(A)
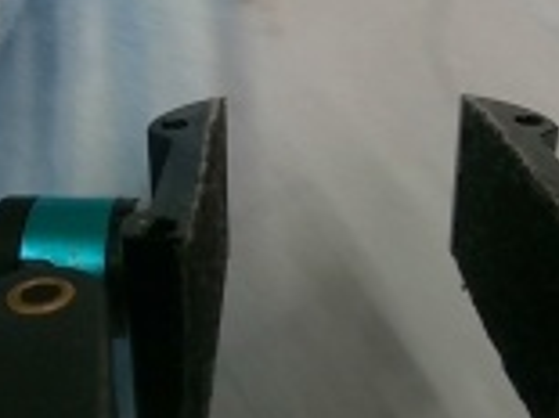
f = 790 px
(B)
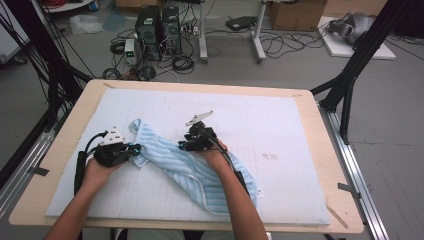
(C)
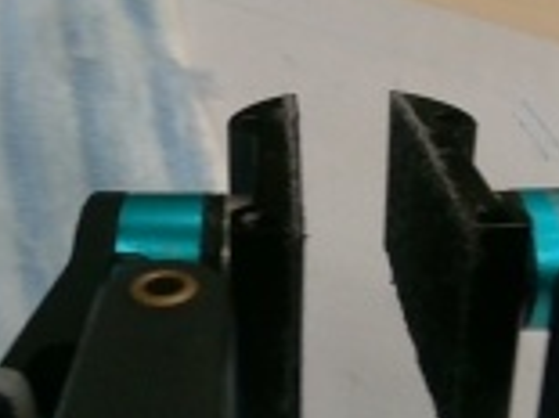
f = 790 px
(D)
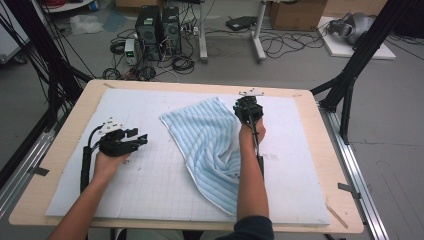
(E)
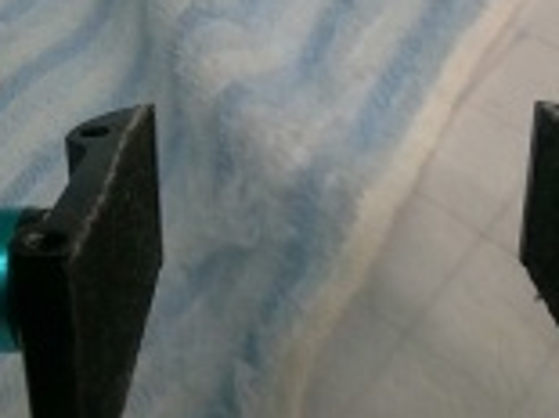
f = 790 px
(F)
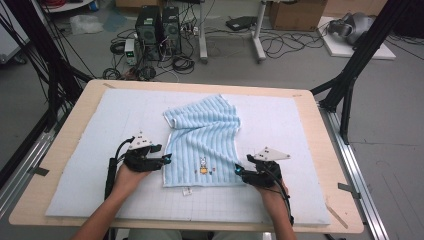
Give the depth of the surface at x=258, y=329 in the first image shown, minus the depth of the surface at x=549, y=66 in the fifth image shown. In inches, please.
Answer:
-1.4 in.
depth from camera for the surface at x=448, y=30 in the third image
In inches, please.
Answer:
Roughly 9.1 in.
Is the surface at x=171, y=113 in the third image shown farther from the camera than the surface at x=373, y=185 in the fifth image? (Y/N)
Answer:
Y.
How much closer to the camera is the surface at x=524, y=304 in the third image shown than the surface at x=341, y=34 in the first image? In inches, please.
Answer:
2.6 in.
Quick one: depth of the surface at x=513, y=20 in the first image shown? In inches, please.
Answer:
Roughly 5.5 in.
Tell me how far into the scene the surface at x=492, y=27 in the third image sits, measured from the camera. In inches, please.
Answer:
Roughly 9.2 in.
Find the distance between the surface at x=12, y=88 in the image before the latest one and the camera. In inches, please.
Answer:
Roughly 6.3 in.
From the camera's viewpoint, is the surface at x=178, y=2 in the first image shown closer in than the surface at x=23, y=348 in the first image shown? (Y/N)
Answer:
N.
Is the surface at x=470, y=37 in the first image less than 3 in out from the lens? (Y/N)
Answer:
N.
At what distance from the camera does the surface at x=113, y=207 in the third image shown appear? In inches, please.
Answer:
Roughly 3.2 in.
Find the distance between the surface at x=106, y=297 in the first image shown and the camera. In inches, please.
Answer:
Roughly 2.8 in.
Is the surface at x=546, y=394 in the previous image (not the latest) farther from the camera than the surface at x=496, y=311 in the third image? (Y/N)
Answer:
Y.
